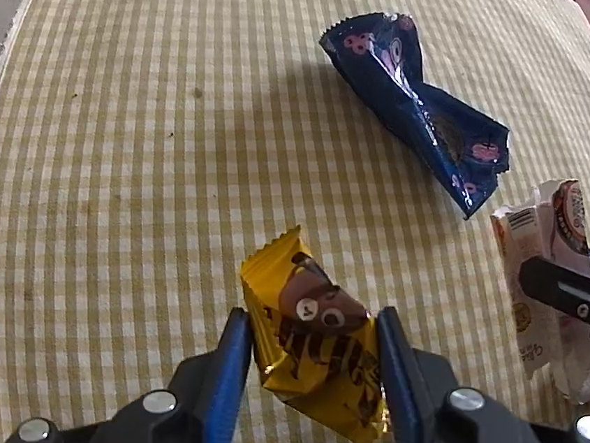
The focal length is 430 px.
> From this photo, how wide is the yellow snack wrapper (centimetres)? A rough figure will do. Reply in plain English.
Approximately 4 cm.
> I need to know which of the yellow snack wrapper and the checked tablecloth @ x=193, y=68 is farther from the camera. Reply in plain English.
It's the checked tablecloth.
